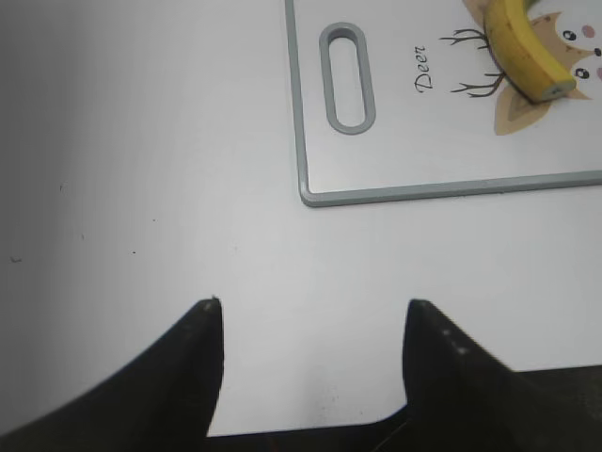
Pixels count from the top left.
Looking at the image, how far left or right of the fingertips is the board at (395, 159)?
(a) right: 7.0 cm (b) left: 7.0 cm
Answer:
a
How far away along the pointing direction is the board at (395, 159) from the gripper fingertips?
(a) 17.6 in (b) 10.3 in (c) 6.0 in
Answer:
b
